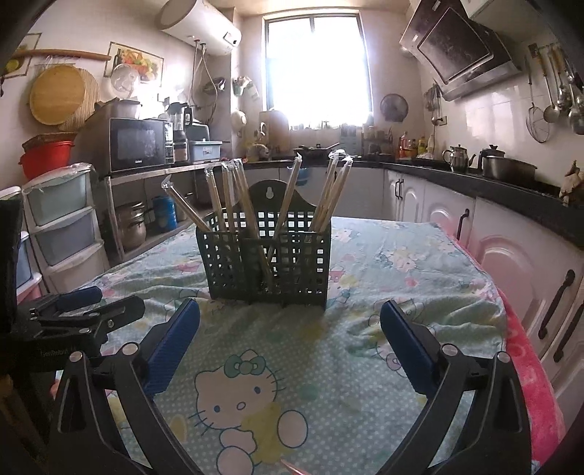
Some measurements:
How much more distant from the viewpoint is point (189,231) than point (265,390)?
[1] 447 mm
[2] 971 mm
1
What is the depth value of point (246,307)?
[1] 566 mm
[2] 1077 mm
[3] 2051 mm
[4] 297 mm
4
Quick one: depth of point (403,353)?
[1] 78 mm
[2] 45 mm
1
